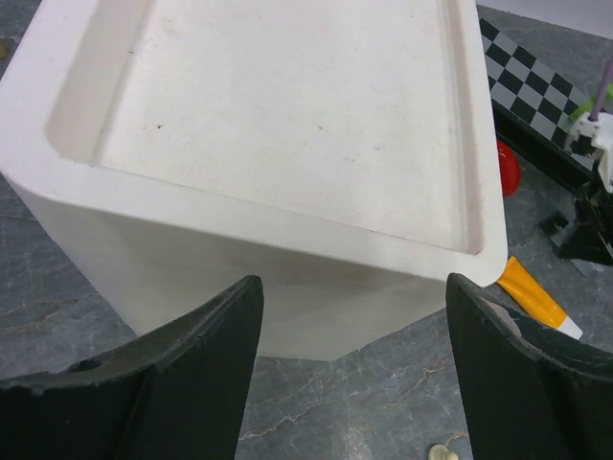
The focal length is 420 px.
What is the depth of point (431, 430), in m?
0.396
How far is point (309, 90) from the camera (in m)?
0.204
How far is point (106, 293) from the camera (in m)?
0.202
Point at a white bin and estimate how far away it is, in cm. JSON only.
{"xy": [231, 139], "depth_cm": 18.0}
